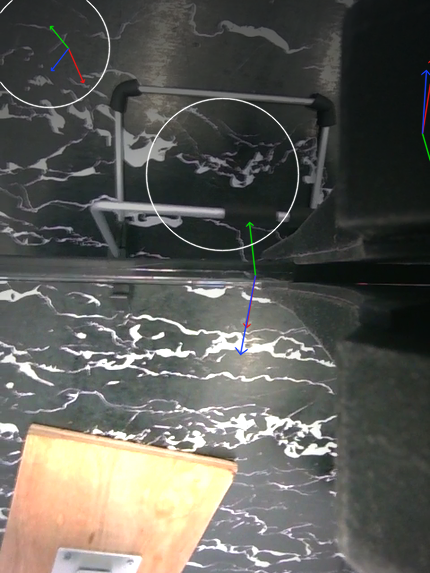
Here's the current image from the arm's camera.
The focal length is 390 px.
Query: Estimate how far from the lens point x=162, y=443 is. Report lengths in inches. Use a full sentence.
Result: The distance between the lens and point x=162, y=443 is 16.5 inches.
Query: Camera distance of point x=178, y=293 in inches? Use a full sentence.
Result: The camera is separated from point x=178, y=293 by 13.3 inches.
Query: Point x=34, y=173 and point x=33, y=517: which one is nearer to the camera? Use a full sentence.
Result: Of the two, point x=34, y=173 and point x=33, y=517, the one nearest the camera is point x=34, y=173.
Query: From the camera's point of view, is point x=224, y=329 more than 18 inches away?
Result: no
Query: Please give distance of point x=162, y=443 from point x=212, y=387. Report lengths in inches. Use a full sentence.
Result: The distance of point x=162, y=443 from point x=212, y=387 is about 3.6 inches.
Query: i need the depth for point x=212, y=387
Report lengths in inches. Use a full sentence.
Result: Looking through the camera, point x=212, y=387 is about 15.3 inches away.
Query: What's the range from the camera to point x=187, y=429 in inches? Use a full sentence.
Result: The distance between the lens and point x=187, y=429 is 16.3 inches.
